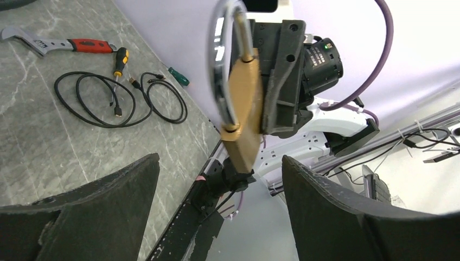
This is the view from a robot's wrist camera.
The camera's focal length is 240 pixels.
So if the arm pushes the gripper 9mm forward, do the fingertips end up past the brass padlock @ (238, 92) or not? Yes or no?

no

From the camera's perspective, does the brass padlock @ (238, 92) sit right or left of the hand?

right

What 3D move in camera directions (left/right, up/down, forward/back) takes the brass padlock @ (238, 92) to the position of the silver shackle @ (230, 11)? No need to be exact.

left 5mm, up 27mm, back 37mm

